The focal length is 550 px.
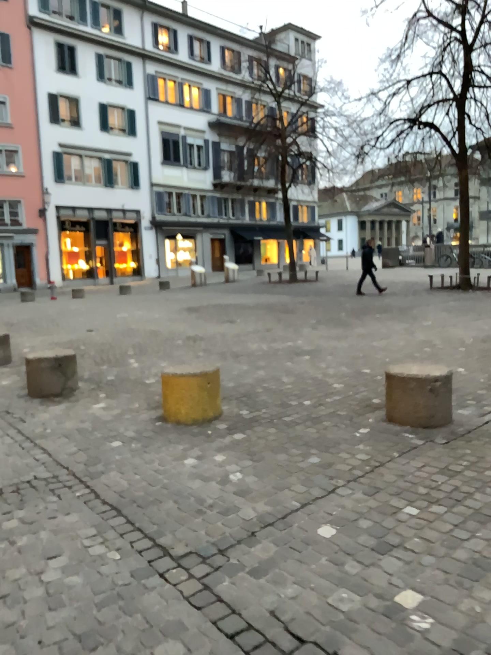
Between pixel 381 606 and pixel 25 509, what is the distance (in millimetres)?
1985

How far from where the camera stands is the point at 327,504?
2932 millimetres

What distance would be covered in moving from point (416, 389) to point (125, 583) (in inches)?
100

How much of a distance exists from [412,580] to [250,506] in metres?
0.98

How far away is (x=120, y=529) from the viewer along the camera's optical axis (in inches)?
109

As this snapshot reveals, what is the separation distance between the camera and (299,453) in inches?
145

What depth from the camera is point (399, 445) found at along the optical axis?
147 inches

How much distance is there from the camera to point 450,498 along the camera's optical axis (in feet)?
9.55

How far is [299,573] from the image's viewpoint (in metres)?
2.33

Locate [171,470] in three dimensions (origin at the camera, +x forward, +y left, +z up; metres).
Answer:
(3.50, 0.47, -0.96)

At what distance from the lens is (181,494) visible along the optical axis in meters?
3.16

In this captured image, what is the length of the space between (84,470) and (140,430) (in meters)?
0.78

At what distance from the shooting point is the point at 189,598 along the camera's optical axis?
220cm

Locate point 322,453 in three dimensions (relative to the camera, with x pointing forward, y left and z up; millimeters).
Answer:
(3662, -521, -887)

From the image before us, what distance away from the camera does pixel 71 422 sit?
184 inches

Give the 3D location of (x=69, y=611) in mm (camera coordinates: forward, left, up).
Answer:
(2121, 680, -1129)
